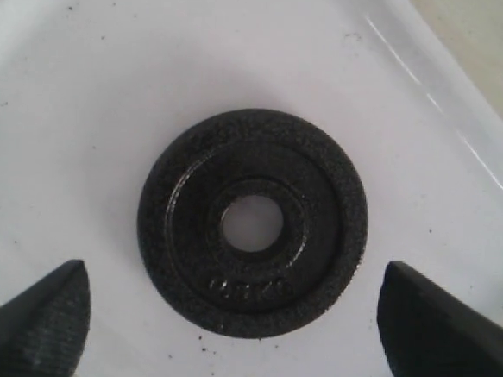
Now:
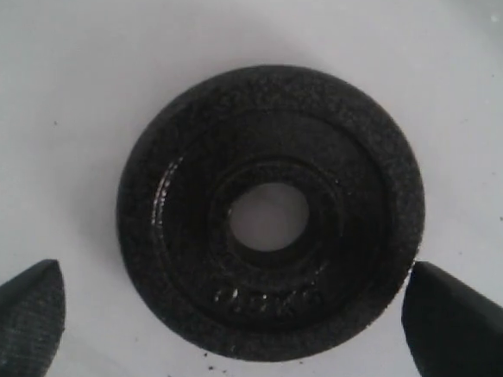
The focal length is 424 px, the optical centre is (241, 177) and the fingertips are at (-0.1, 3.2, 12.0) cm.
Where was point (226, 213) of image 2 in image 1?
[220, 217]
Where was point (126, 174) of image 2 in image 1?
[147, 186]
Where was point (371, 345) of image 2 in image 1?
[330, 326]
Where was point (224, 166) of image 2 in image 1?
[220, 181]
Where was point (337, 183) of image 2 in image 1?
[303, 197]
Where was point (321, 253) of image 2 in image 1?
[290, 251]
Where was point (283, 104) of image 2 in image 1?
[264, 137]
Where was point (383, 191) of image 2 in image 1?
[336, 203]
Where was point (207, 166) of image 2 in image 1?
[207, 181]
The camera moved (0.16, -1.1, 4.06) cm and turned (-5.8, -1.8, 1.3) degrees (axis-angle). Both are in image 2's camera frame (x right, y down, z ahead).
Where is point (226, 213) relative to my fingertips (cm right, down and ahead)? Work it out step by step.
Same point in image 1: (220, 217)
Lens distortion: small
With the camera's turn undone = (220, 217) rotated by (5.8, 1.8, -1.3) degrees = (234, 174)
Parallax in y = 174 - 213 = -39 px
Pixels from centre = 174 - 177 = -3 px
Depth = (focal length * move down - pixels from centre * move ahead) / parallax = (424 * (-1.1) - (-3) * 4.06) / (-39) = (-466.4 - (-12.18)) / (-39) = -454.22 / (-39) = 11.6 cm
Right of the camera = (x - centre x) * depth / focal length = (226 - 241) * 11.6 / 424 = -0.4 cm
Down from the camera = (y - centre y) * depth / focal length = (213 - 177) * 11.6 / 424 = 1.0 cm
From the fingertips = (right, down, depth) - fingertips = (-0.4, 1.0, 11.6) - (-0.1, 3.2, 12.0) = (-0.3, -2.2, -0.4) cm
Between the fingers? no
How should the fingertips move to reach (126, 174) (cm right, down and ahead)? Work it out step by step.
Same point in image 1: (147, 186)
Lens distortion: small
With the camera's turn undone = (147, 186) rotated by (5.8, 1.8, -1.3) degrees = (160, 145)
Parallax in x = 160 - 126 = 34 px
Pixels from centre = 160 - 241 = -81 px
Depth = (focal length * move right - pixels from centre * move ahead) / parallax = (424 * 0.16 - (-81) * 4.06) / 34 = (67.84 - (-328.86)) / 34 = 396.7 / 34 = 11.7 cm
Right of the camera = (x - centre x) * depth / focal length = (126 - 241) * 11.7 / 424 = -3.2 cm
Down from the camera = (y - centre y) * depth / focal length = (174 - 177) * 11.7 / 424 = -0.1 cm
From the fingertips = (right, down, depth) - fingertips = (-3.2, -0.1, 11.7) - (-0.1, 3.2, 12.0) = (-3.1, -3.3, -0.3) cm
Between the fingers? no
